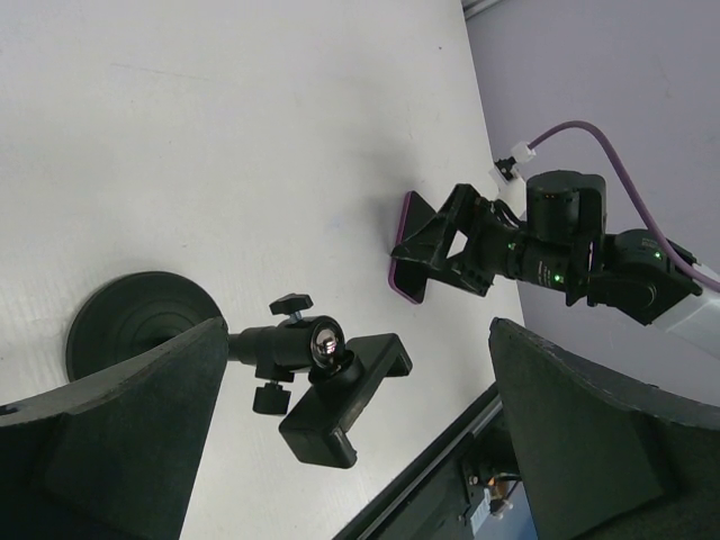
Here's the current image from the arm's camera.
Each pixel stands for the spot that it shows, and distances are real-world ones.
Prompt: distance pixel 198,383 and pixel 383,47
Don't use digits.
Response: Fifty-nine centimetres

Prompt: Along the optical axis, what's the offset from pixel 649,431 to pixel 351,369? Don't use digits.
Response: Fourteen centimetres

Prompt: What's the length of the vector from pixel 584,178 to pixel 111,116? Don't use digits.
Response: Forty centimetres

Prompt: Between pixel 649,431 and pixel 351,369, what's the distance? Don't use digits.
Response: Fifteen centimetres

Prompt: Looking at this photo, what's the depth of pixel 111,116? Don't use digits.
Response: Thirty-two centimetres

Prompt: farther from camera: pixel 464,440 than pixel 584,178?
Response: Yes

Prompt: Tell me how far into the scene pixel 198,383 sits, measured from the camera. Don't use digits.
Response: Twelve centimetres

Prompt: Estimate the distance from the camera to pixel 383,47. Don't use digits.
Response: Sixty centimetres

